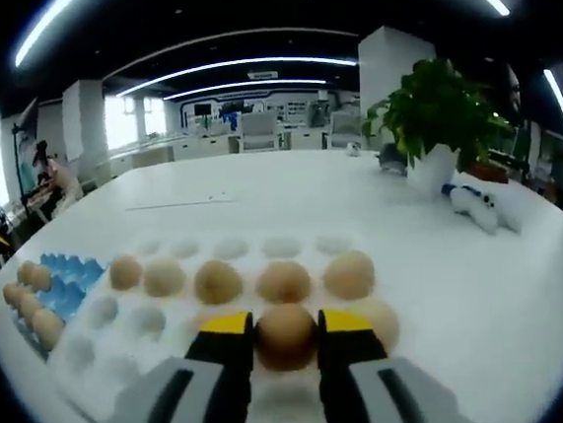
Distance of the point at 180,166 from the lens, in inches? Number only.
31.8
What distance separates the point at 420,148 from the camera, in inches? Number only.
14.1
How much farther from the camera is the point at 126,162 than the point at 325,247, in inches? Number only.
87.6
